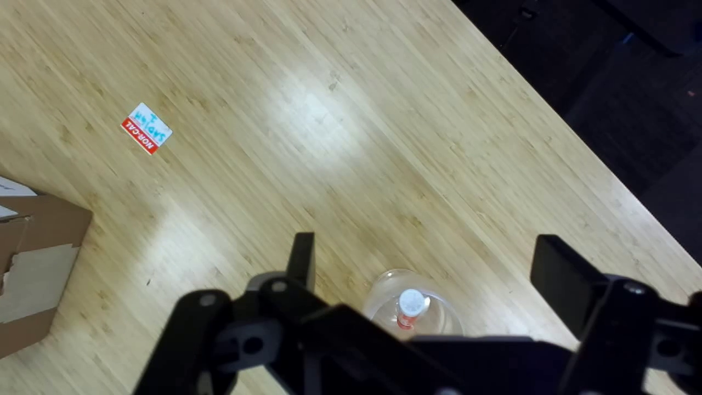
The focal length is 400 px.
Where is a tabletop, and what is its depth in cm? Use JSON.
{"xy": [230, 99], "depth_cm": 45.4}
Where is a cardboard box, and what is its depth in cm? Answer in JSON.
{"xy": [40, 264], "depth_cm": 41.4}
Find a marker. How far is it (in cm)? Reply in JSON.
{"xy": [411, 305], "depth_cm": 28.9}
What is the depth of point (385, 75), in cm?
44.7
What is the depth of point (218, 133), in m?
0.46
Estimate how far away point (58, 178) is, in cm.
46.6
